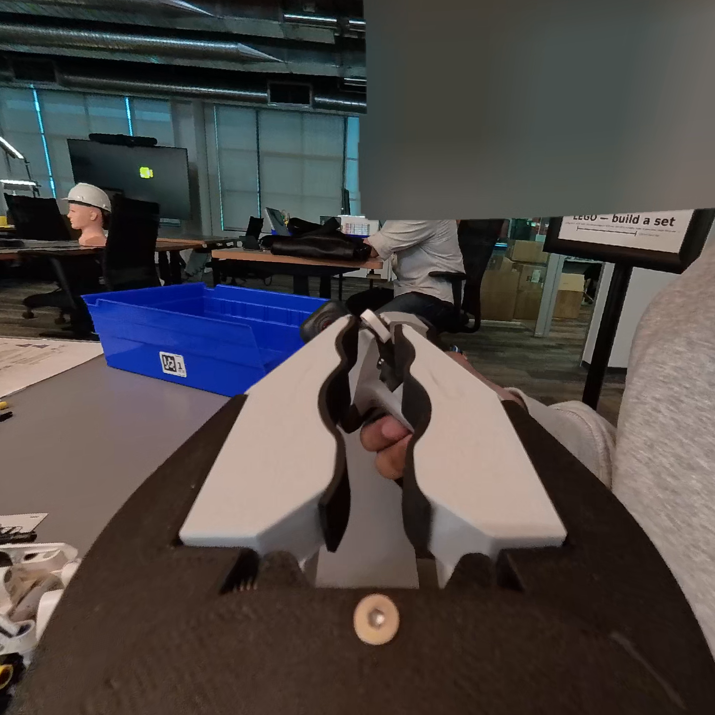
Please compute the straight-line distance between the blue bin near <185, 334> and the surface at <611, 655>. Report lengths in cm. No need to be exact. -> 50 centimetres
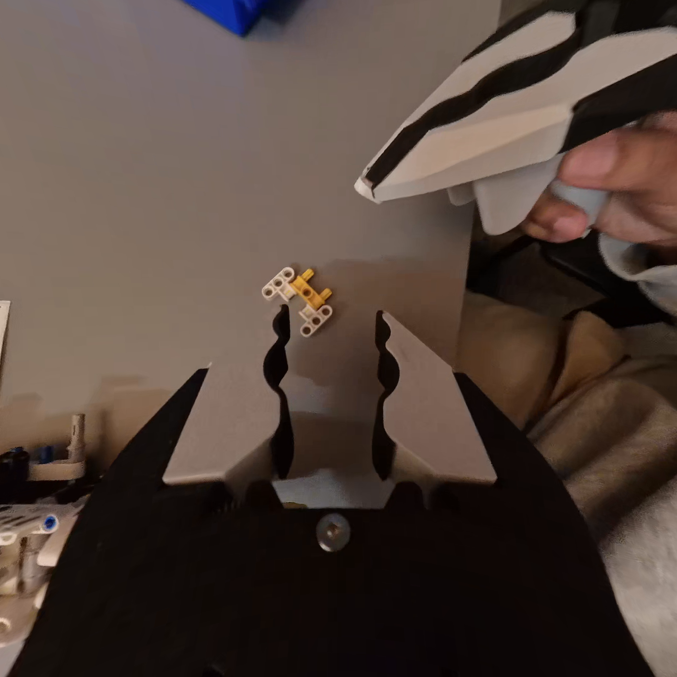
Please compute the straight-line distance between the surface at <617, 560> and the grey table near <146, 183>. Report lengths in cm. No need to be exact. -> 34 centimetres
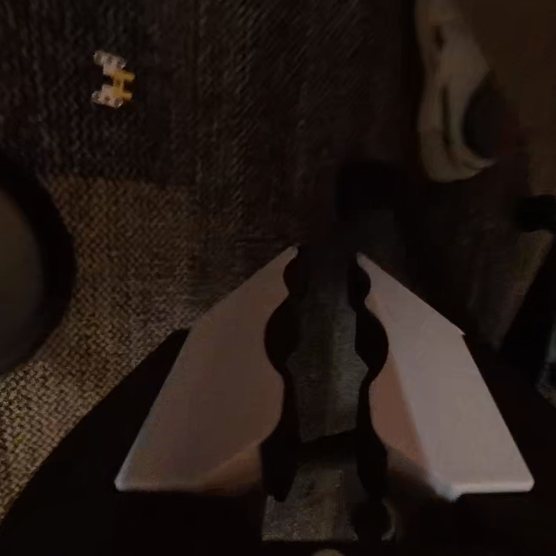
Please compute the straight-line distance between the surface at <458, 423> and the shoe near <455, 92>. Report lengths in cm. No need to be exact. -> 48 centimetres
